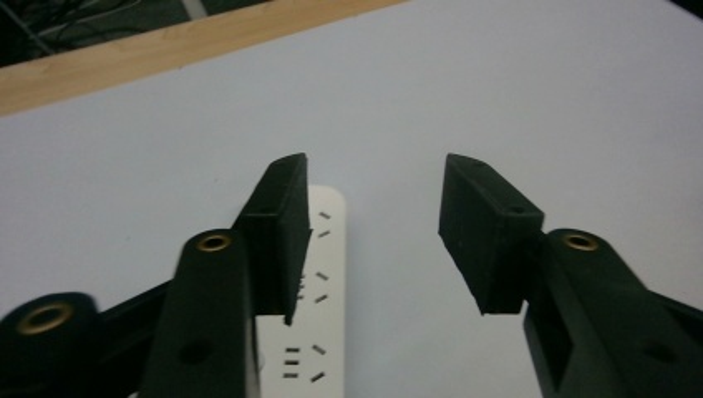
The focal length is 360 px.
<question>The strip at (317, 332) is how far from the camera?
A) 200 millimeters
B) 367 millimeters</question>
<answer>A</answer>
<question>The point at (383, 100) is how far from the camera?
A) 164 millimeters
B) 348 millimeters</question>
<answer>B</answer>
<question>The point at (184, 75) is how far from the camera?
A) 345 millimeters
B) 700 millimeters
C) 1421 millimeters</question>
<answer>A</answer>
